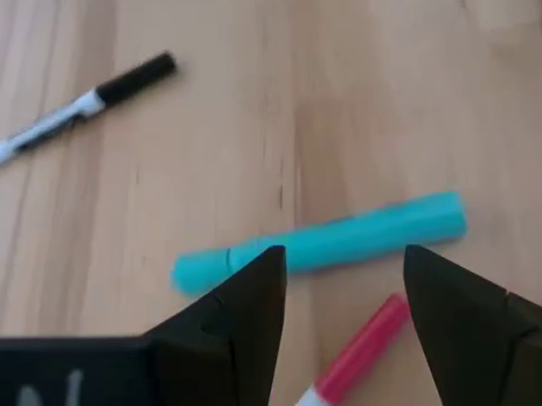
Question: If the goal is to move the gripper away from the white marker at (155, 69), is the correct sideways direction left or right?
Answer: Right

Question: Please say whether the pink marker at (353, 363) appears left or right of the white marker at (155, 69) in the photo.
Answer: Right

